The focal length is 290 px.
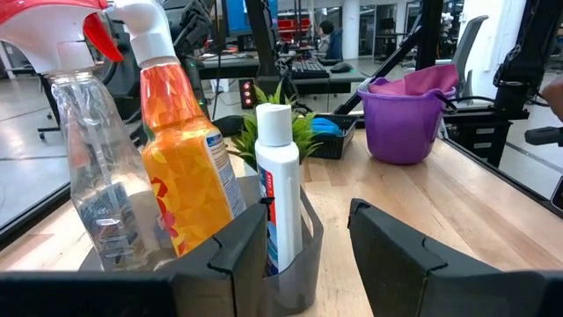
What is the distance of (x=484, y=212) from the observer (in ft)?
1.238

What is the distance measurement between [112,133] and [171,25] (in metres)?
0.242

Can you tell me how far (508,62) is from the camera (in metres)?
0.688

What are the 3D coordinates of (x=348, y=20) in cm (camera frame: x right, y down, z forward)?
(82.4, -178.9, 360.3)

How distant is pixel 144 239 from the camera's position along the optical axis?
0.240m

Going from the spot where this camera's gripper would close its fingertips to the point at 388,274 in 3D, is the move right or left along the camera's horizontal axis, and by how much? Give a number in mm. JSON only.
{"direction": "right", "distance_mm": 18}

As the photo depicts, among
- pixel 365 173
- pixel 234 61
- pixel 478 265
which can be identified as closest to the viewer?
pixel 478 265

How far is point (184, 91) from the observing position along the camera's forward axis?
0.775ft

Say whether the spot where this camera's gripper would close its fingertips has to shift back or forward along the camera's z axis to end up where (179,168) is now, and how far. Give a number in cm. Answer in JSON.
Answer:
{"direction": "forward", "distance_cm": 10.4}

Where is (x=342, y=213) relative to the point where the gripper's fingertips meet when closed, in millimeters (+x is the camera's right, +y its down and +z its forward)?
(72, 53, 288)

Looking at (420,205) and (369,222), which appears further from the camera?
(420,205)

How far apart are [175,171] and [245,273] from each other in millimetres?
162

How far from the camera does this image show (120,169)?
0.217 m

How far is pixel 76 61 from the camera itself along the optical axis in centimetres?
19.1

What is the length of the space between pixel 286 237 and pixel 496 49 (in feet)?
13.551

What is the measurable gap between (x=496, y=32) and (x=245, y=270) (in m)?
4.227

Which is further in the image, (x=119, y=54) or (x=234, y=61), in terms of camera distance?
(x=234, y=61)

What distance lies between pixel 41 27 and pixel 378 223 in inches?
8.68

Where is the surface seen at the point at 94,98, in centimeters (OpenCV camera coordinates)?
(-13.5, -4.5, 20.2)

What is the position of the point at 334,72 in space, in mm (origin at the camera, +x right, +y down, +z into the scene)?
(225, -394, 1263)

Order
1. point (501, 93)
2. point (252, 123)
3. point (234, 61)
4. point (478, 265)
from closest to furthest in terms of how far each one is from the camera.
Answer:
point (478, 265)
point (252, 123)
point (501, 93)
point (234, 61)

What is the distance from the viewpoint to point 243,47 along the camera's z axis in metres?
1.341

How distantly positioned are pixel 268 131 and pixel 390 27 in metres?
4.557

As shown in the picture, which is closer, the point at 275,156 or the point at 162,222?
the point at 275,156

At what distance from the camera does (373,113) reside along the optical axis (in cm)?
50.0

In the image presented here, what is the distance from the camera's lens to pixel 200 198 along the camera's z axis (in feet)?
0.729

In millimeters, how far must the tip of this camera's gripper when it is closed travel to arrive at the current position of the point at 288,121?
115
